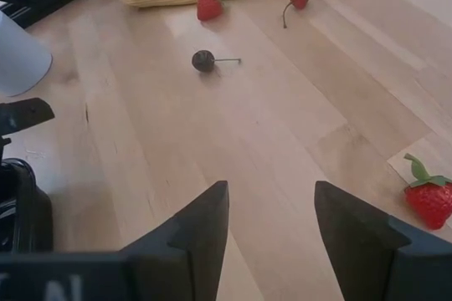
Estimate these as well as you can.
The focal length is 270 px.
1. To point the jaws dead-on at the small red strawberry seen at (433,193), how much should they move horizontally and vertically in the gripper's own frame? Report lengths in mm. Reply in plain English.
To center the small red strawberry seen at (433,193) on the tool axis, the gripper moves 111mm to the right and 34mm down.
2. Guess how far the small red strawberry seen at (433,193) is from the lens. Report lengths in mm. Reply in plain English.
The camera is 180mm from the small red strawberry seen at (433,193).
